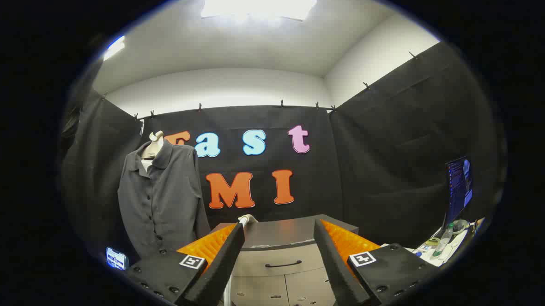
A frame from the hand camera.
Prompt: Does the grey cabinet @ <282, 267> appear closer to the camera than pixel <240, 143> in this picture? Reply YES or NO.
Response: YES.

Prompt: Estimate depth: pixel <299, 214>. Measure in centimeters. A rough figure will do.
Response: Approximately 122 cm.

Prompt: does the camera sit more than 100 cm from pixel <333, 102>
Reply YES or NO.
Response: YES.

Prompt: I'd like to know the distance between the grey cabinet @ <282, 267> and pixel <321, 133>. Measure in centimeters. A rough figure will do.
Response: approx 139 cm

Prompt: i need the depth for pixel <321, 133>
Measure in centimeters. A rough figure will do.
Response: I'd estimate 150 cm.

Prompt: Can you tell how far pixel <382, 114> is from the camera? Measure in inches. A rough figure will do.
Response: 37 in from the camera.

